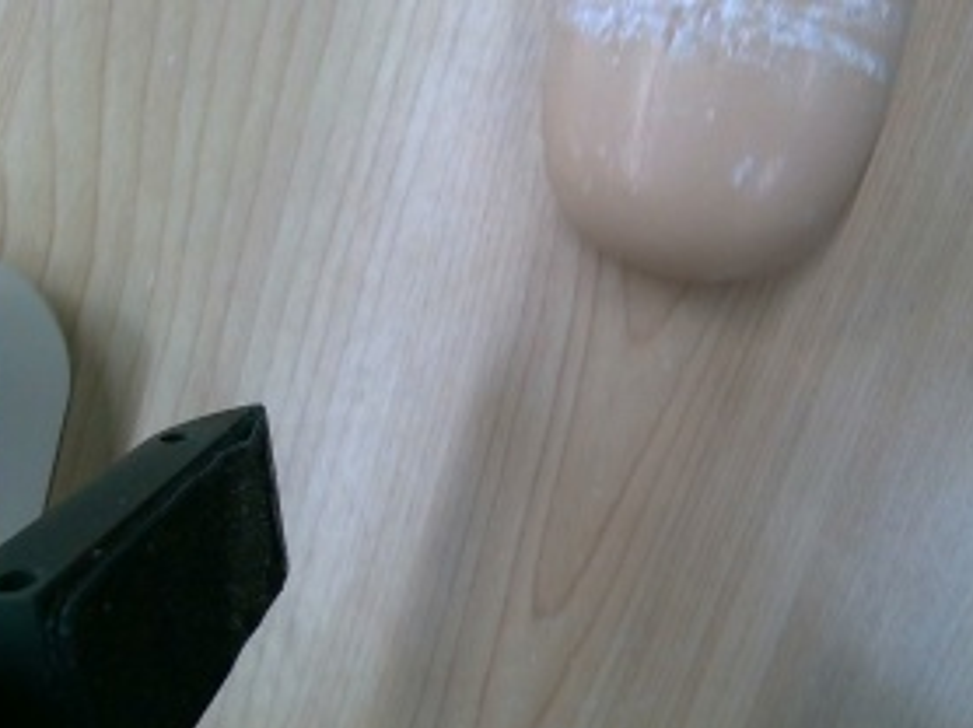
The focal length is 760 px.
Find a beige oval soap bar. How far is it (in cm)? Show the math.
Location: (715, 113)
Opposite edges: (544, 140), (873, 140)
Size in pixels = 873 − 544 = 329 px
Physical size ≈ 5.4 cm
Depth = focal length × physical size / size in pixels = 760 × 5.4 / 329 = 12.5 cm
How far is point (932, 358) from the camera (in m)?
0.146
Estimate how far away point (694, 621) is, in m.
0.155
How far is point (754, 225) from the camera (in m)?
0.123
